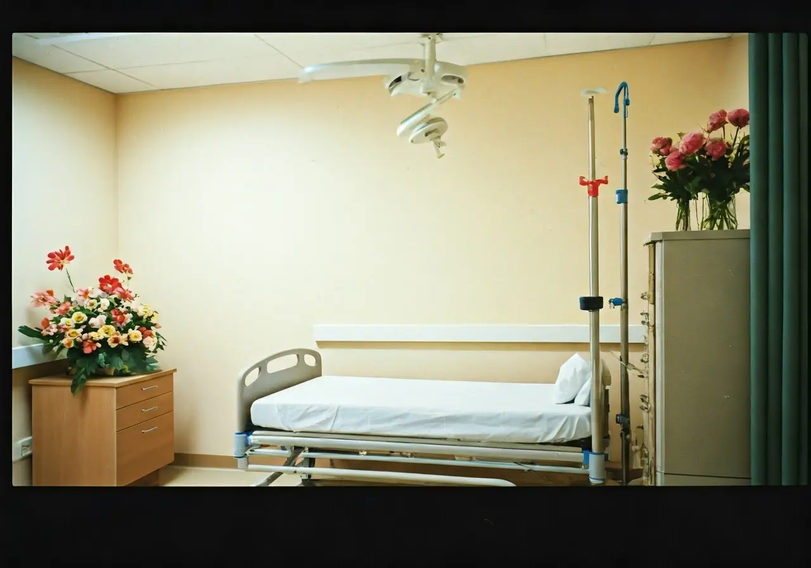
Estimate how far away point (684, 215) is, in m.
2.32
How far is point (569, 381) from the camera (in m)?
2.58
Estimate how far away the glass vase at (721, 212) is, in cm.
227.7
